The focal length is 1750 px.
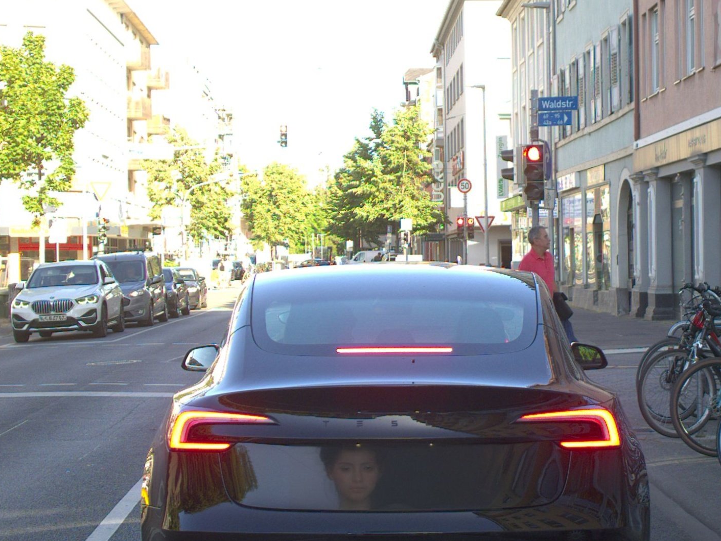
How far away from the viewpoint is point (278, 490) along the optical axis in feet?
19.0

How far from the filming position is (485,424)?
5.68m

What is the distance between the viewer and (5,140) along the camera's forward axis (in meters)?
43.9

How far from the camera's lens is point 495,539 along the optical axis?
567 cm

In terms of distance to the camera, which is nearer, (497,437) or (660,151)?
(497,437)

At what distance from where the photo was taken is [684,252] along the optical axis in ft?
122

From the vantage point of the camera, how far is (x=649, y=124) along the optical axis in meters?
39.8

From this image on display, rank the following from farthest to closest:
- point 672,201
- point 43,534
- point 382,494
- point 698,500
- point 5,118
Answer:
1. point 5,118
2. point 672,201
3. point 698,500
4. point 43,534
5. point 382,494

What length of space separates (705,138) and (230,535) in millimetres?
28384

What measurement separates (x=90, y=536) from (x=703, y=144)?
25229 millimetres

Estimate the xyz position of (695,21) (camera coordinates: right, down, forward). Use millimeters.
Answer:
(6691, -4948, 34912)

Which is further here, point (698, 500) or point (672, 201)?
point (672, 201)

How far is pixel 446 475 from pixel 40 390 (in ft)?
48.1

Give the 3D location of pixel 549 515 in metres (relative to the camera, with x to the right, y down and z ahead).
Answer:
(0.62, 0.80, 5.74)

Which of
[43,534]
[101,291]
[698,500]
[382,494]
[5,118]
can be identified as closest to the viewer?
[382,494]

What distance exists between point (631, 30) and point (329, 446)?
37563 millimetres

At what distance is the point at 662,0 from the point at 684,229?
508 cm

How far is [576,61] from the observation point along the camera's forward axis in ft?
175

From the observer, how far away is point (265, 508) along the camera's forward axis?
19.0ft

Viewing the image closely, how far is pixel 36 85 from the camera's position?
44686 millimetres

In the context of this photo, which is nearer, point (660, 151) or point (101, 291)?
point (101, 291)

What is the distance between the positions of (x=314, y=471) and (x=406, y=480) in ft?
1.01

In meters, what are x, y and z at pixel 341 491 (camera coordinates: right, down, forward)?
(-0.06, 0.72, 5.76)
